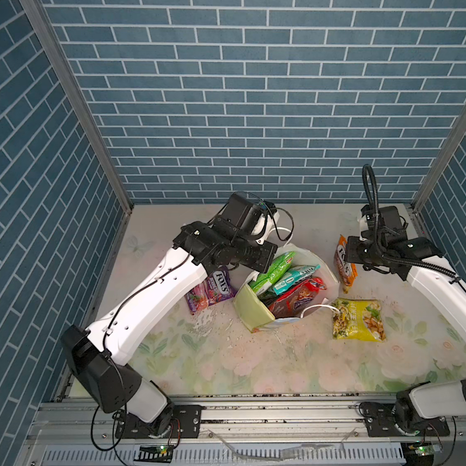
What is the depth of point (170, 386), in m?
0.81
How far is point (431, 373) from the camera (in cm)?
83.3
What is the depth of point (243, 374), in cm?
82.8
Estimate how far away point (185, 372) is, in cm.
83.3
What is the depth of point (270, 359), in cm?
85.9
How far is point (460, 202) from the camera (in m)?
1.02
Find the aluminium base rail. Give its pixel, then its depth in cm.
(317, 436), 74.6 cm
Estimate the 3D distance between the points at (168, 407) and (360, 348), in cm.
53.5
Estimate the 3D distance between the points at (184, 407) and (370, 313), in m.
0.58
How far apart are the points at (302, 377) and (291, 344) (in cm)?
9.2
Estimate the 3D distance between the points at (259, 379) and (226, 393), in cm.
9.5
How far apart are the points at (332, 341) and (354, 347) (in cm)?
6.3
